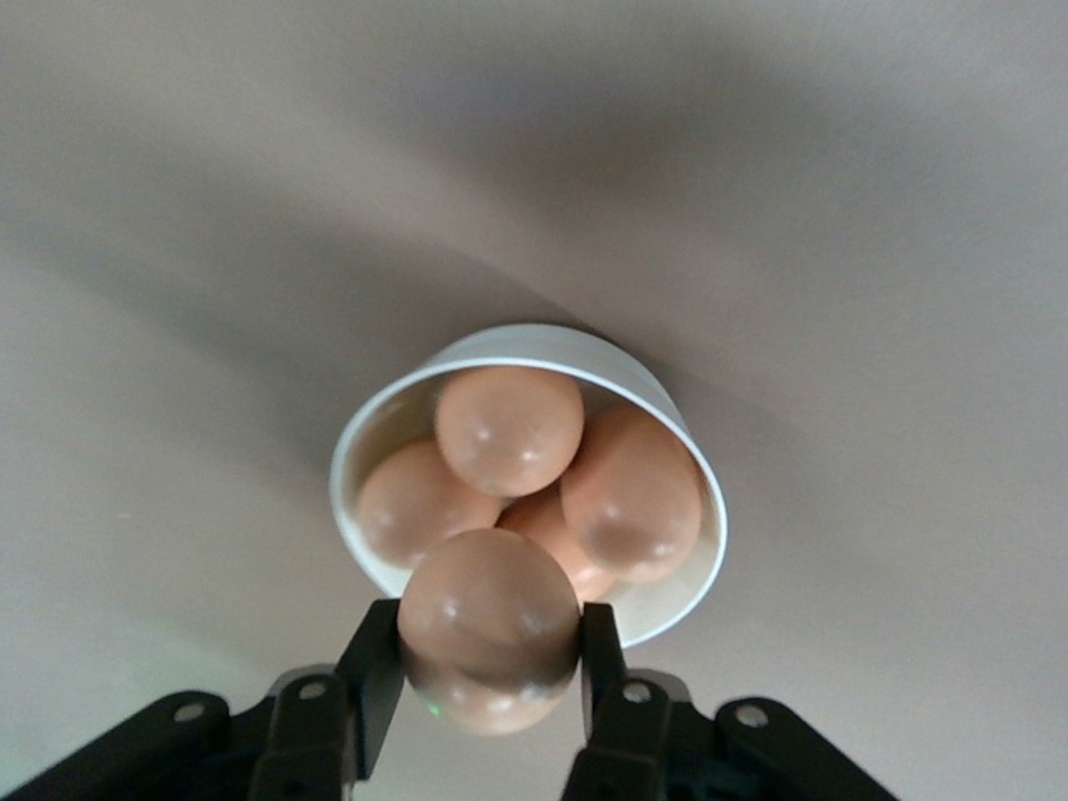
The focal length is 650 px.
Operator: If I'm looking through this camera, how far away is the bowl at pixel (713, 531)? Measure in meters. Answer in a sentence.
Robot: Relative to the camera, the bowl at pixel (713, 531) sits at a depth of 0.183 meters.
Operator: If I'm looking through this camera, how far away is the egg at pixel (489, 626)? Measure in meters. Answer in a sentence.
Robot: Relative to the camera, the egg at pixel (489, 626) sits at a depth of 0.132 meters.
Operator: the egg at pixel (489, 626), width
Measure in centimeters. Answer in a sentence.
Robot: Edge to edge, the egg at pixel (489, 626) spans 3.9 centimeters.
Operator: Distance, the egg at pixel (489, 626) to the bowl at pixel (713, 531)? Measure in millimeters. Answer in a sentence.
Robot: The Euclidean distance from the egg at pixel (489, 626) to the bowl at pixel (713, 531) measures 79 millimeters.
